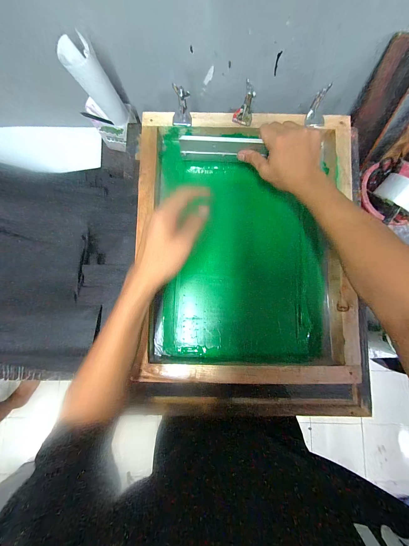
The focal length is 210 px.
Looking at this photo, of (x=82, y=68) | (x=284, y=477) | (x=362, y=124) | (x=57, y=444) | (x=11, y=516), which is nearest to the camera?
(x=11, y=516)

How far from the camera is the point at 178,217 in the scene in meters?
0.262

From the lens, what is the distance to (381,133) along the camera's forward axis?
508 millimetres

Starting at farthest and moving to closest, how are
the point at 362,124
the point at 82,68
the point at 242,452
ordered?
the point at 362,124 > the point at 82,68 > the point at 242,452

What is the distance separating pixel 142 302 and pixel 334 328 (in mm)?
355

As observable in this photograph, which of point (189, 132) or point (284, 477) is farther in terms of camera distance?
point (189, 132)

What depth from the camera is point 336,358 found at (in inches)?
15.37

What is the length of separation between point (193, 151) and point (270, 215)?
195mm

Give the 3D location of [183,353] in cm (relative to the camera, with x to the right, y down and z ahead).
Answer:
(-4.1, 15.4, 40.8)

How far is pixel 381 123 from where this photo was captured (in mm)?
485

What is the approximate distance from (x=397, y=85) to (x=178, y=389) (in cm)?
74.6

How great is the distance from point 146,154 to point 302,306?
423 mm

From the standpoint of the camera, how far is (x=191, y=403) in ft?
1.328

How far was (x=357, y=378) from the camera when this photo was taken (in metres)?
0.369

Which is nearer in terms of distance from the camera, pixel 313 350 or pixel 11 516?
pixel 11 516

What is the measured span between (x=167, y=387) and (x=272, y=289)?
0.914ft

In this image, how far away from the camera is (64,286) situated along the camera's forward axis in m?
0.631

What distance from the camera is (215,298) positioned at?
1.413 ft

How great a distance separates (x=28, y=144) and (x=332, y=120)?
892 millimetres

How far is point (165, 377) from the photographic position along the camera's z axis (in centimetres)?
36.9

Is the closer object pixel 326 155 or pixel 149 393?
pixel 149 393

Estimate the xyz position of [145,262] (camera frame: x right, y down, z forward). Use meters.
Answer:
(-0.073, -0.013, 0.262)

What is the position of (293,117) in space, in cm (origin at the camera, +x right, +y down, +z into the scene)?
(17.6, -30.9, 42.2)
